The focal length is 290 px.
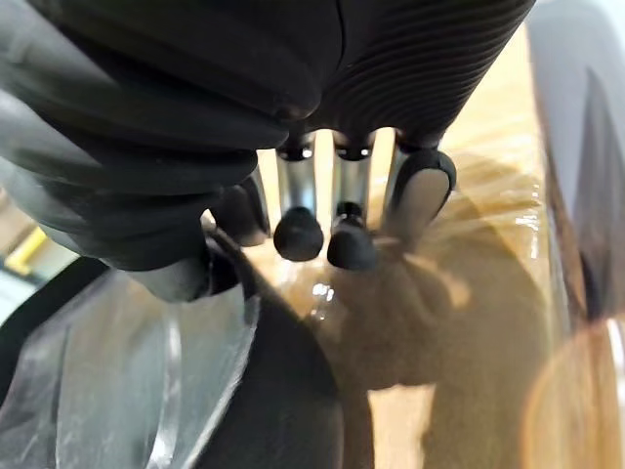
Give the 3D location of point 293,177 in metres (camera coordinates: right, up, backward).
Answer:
(-0.004, 0.027, -0.118)

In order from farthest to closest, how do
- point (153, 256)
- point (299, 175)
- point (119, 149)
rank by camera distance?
point (299, 175) → point (153, 256) → point (119, 149)

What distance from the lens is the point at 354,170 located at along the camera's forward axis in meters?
0.12

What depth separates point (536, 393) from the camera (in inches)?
4.16

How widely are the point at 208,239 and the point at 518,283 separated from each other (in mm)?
126

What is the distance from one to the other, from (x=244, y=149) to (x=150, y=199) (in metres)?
0.02

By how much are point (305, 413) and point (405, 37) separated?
0.09 meters

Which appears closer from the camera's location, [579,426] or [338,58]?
[338,58]

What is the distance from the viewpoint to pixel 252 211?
11.5 centimetres

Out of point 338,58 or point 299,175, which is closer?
point 338,58

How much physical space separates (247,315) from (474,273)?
4.02 inches

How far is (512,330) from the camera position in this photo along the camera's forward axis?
0.12 m

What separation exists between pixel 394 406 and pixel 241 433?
79 millimetres

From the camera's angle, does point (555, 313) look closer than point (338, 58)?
No

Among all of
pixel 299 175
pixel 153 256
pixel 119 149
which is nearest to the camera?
pixel 119 149

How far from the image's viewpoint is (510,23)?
0.206 feet

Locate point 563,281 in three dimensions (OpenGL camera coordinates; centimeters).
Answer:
(10.9, -1.5, -12.3)

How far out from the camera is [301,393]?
8.2 centimetres

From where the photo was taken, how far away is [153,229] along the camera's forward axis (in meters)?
0.07

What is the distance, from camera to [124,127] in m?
0.05

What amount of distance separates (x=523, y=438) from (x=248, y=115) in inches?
5.27

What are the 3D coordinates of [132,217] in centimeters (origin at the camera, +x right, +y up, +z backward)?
(-3.7, 0.6, -6.5)

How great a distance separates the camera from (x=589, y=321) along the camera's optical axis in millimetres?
123
